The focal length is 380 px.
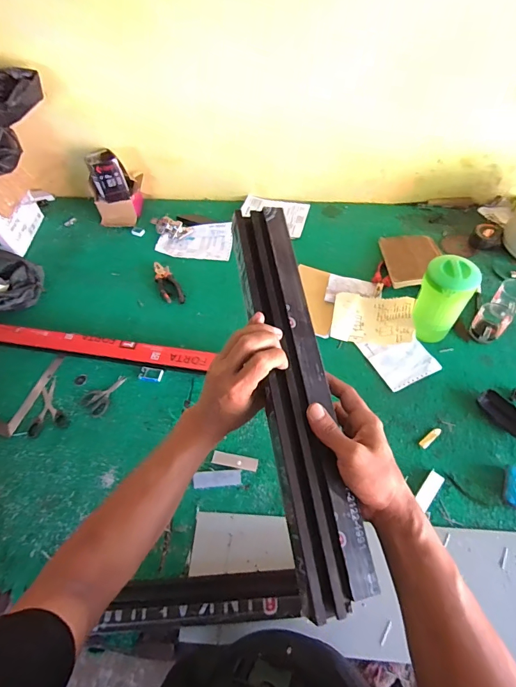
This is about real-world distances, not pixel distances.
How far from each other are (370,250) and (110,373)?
80.9cm

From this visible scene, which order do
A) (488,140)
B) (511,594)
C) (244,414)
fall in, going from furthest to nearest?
1. (488,140)
2. (511,594)
3. (244,414)

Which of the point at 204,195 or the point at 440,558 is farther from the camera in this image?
the point at 204,195

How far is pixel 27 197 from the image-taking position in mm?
1176

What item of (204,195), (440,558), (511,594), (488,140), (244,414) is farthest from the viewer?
(204,195)

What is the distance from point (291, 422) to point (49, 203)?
4.428 ft

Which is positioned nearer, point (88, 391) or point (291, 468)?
point (291, 468)

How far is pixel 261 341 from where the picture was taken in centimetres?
38.8

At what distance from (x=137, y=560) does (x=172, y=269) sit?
869 millimetres

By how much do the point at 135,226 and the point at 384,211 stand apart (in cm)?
81.3

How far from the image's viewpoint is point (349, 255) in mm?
1130

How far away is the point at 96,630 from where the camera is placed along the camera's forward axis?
2.034 feet

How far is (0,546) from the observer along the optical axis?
0.73 m

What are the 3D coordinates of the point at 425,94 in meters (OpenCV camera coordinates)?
(0.448, -0.666, 1.001)

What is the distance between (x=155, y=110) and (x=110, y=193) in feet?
0.92

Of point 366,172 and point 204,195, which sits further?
point 204,195

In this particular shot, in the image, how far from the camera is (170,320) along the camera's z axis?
1053 millimetres

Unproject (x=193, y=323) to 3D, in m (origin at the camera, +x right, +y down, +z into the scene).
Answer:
(-0.175, -0.055, 1.024)

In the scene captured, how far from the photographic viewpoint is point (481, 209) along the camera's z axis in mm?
1195

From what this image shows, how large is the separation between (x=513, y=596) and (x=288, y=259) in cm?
67.7

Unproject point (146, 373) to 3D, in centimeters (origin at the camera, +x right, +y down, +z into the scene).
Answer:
(-27.2, 7.2, 91.9)

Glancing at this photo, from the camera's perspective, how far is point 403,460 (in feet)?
2.54

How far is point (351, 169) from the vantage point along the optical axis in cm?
120.1
